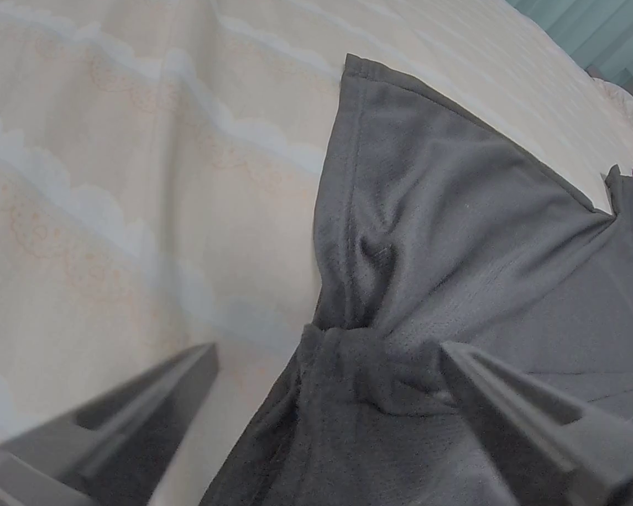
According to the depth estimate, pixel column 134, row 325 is 0.086 meters from the camera.
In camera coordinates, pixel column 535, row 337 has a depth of 0.138 meters.
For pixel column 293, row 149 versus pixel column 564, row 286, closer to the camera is pixel column 293, row 149.
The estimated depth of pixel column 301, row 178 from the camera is 0.126 meters.
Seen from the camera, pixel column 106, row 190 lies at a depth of 0.095 meters.
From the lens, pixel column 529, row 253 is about 0.159 meters away.
